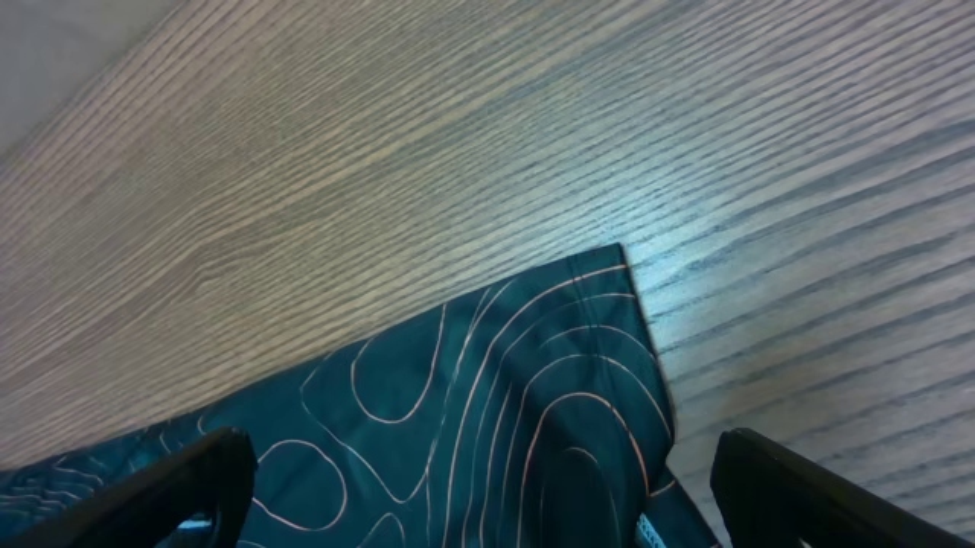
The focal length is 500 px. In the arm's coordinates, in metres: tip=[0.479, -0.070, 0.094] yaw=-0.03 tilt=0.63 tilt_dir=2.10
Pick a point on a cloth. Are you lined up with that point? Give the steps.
Cloth: pixel (473, 433)
Going straight down, the gripper lands at: (576, 387)
Offset right in the picture ≈ -0.043 m
Offset up in the picture ≈ -0.021 m
Picture right, in the arm's axes = (cos(yaw), sin(yaw)) = (cos(-0.03), sin(-0.03)) = (1.000, -0.030)
Picture up, in the arm's axes = (-sin(yaw), cos(yaw)) = (0.030, 1.000)
Move = offset right × picture right + offset up × picture up = -0.043 × (1.000, -0.030) + (-0.021) × (0.030, 1.000) = (-0.044, -0.020) m
Target = tip + move = (0.479, -0.070) + (-0.044, -0.020) = (0.435, -0.090) m
Distance to move = √((-0.044)² + (-0.020)²) = 0.048 m
Lined up (within 0.02 m)? 0.048 ≥ 0.02, so no
